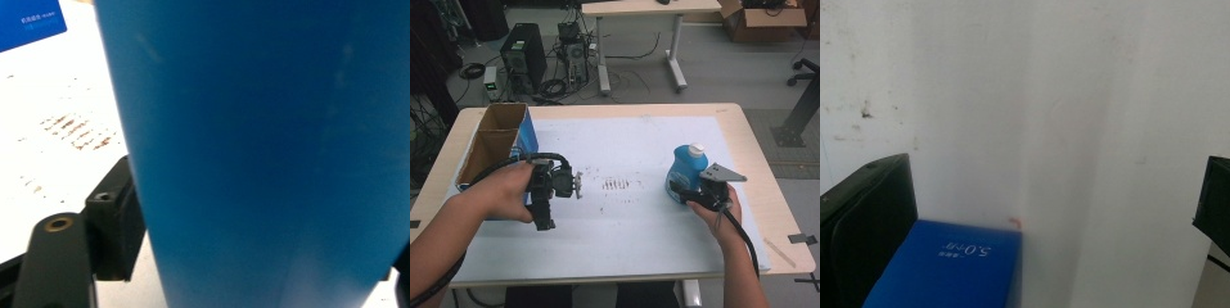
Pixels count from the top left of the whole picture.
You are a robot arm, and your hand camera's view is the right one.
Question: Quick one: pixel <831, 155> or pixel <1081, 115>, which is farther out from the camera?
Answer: Looks like pixel <831, 155>.

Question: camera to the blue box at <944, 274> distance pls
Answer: Looks like 181 mm.

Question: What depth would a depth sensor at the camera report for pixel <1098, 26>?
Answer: Roughly 171 mm.

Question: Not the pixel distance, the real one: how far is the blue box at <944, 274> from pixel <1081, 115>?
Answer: Around 134 mm, point to point.

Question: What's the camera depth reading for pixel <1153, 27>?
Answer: About 168 mm from the camera.

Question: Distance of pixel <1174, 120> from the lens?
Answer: Depth: 184 mm.

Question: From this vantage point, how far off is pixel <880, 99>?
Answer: I'd estimate 204 mm.

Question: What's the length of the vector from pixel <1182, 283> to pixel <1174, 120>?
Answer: roughly 133 mm

